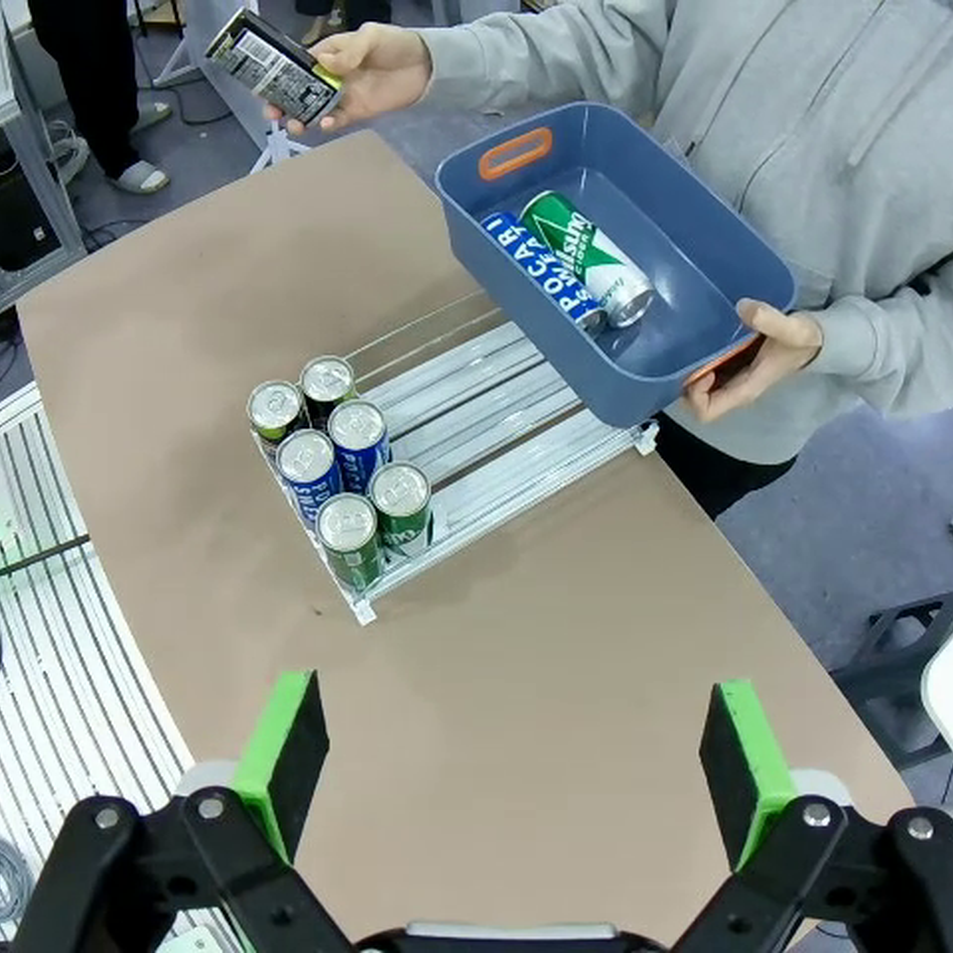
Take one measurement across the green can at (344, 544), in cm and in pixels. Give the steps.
Physical span ~ 4.7 cm
Edges: (322, 547), (377, 540)
Span in pixels = sqrt((377 - 322)**2 + (547 - 540)**2) = 55 px
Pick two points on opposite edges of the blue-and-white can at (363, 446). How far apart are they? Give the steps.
Physical span ~ 4.8 cm
Edges: (336, 454), (388, 439)
Span in pixels = sqrt((388 - 336)**2 + (454 - 439)**2) = 54 px
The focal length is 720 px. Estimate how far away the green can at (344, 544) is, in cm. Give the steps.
Distance = focal length * physical span / span in pixels = 720 * 4.7 / 55 = 61.5 cm
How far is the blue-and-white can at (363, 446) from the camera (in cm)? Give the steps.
Distance = focal length * physical span / span in pixels = 720 * 4.8 / 54 = 64.0 cm
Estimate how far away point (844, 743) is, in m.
0.68
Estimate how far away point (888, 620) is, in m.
1.62
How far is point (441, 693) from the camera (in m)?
0.68
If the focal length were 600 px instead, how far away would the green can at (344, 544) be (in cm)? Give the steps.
Distance = focal length * physical span / span in pixels = 600 * 4.7 / 55 = 51.3 cm
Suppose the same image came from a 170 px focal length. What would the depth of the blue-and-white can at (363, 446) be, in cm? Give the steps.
Distance = focal length * physical span / span in pixels = 170 * 4.8 / 54 = 15.1 cm
